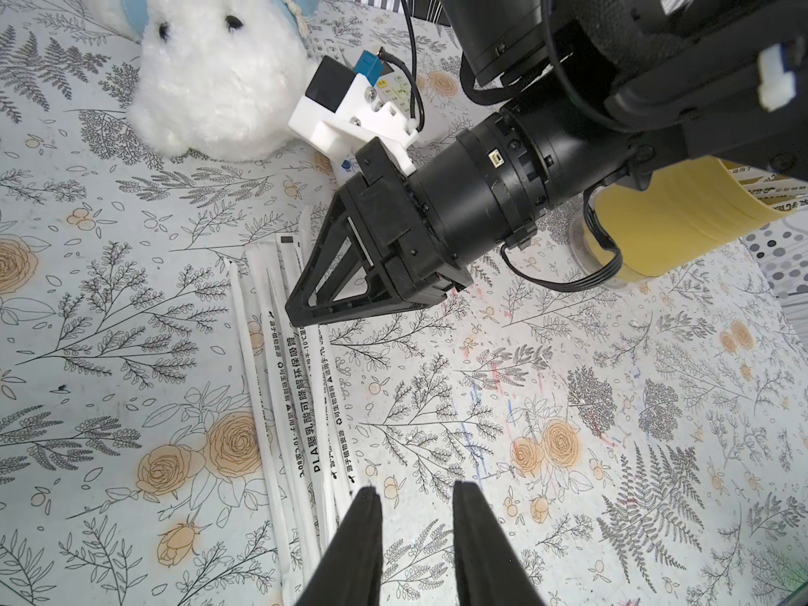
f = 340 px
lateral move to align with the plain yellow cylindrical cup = 23.9 cm to the right
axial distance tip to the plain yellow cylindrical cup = 23.1 cm
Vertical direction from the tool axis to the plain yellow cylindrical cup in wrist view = up
